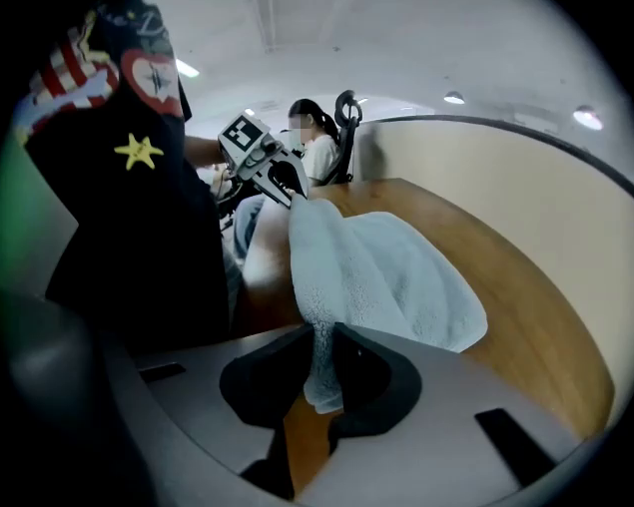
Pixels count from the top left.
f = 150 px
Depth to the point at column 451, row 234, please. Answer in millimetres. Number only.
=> 260
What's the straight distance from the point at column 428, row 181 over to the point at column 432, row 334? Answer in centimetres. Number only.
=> 54.9
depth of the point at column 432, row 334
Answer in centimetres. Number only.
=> 13.3
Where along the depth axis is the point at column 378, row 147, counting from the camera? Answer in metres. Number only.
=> 0.677
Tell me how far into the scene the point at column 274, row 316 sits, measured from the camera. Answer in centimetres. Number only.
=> 18.2
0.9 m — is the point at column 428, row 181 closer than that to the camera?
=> Yes.
